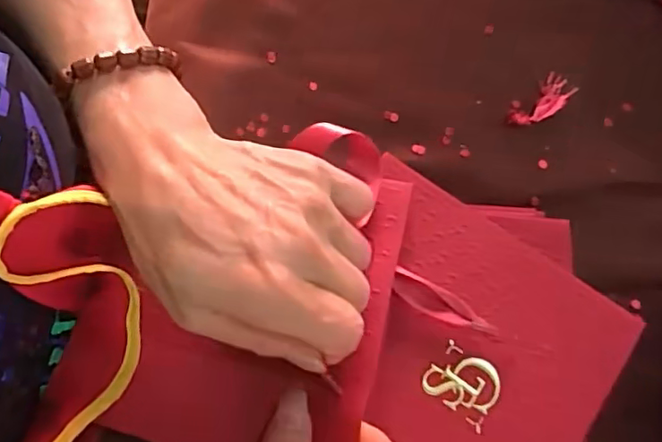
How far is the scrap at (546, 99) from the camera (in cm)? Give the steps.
Edges: (509, 124), (567, 79)
Physical span ≈ 4.6 cm
Span in the image = sqrt((567 - 509)^2 + (124 - 79)^2) = 73 px
Focal length ≈ 570 px
Depth = focal length * physical span / span in the image = 570 * 4.6 / 73 = 35.9 cm
